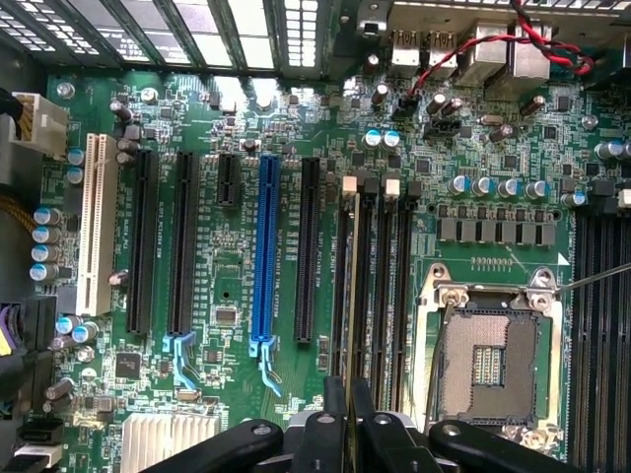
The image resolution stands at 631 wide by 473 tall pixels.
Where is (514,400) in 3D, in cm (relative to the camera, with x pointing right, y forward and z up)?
(10.3, 19.8, -8.2)

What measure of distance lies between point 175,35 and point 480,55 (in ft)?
0.44

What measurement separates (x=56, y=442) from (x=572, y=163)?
0.30 m

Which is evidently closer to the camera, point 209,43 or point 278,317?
point 209,43

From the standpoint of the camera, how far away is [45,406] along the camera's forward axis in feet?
0.60

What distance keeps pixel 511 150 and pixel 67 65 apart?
0.762 ft

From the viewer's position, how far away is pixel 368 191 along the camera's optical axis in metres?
0.18

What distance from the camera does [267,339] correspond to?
18.7 cm

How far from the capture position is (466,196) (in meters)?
0.20

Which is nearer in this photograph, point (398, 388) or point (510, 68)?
point (510, 68)

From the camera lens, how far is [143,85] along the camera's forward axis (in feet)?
0.65

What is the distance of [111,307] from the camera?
0.637 ft

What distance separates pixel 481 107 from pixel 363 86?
6.3cm

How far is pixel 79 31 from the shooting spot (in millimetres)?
165

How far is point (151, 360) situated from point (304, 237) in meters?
0.10

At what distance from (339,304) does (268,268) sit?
40 mm

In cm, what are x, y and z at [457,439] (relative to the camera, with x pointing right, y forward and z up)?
(3.3, 8.9, -4.6)

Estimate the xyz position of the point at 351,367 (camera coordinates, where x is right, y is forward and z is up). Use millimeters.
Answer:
(18, 195, -63)

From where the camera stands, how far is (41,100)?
0.17 meters

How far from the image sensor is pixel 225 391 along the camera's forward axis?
0.20 metres
